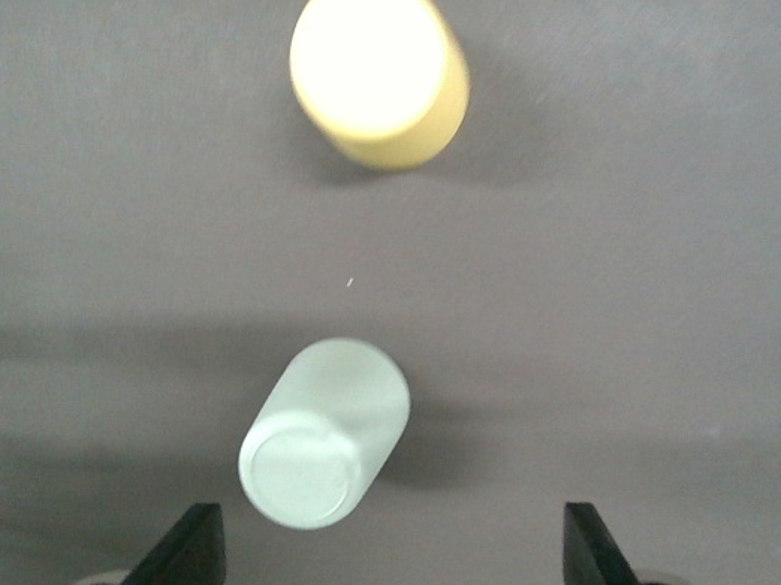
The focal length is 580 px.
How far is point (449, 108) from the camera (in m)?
0.253
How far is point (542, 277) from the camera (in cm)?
31.0
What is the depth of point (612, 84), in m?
0.287
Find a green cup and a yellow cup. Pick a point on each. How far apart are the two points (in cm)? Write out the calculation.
Green cup: at (323, 434), depth ~ 23.4 cm
Yellow cup: at (380, 69), depth ~ 21.0 cm
Difference in the image plane ~ 14.0 cm
Depth difference = 23.4 - 21.0 = 2.4 cm
Distance = sqrt(difference in the image plane**2 + depth difference**2) = sqrt(14.0**2 + 2.4**2) = 14.2 cm
